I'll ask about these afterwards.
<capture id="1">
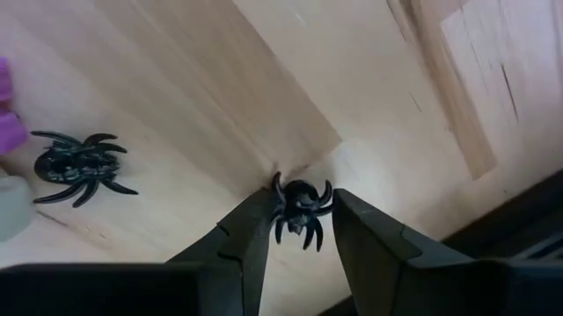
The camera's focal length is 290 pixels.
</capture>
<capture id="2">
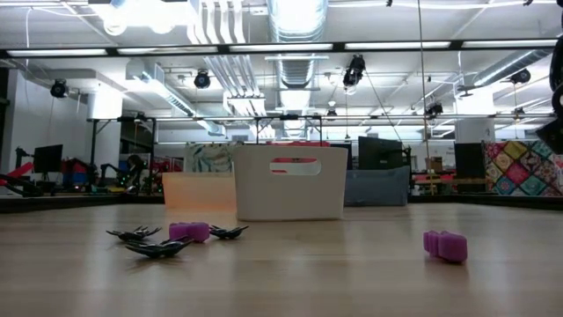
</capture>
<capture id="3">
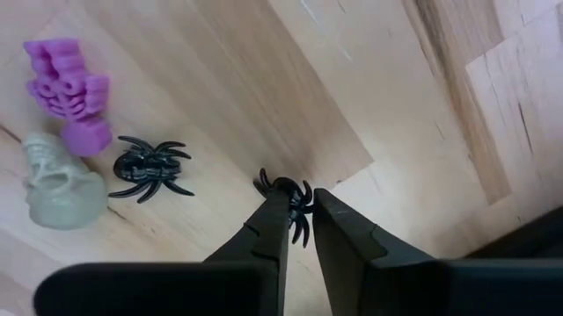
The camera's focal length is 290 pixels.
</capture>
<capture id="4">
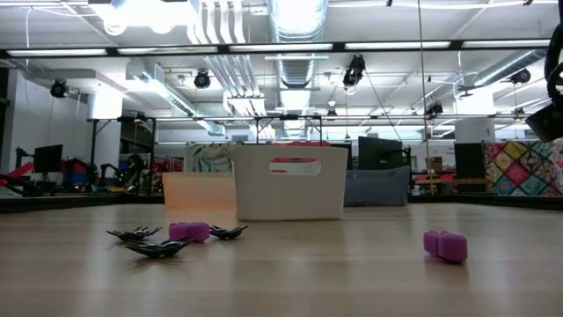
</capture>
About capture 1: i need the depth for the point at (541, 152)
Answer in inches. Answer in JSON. {"result_in": 4.5}
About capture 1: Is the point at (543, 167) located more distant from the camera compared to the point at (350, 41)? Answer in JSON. {"result": true}
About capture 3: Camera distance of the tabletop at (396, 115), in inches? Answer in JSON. {"result_in": 4.1}
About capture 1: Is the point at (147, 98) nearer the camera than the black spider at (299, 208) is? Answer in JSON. {"result": true}
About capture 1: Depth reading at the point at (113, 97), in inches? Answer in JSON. {"result_in": 3.2}
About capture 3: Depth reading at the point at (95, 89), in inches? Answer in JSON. {"result_in": 3.3}
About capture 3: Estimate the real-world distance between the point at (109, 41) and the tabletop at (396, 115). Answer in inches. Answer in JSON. {"result_in": 3.8}
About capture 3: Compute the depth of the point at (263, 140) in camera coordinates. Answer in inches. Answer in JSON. {"result_in": 4.1}
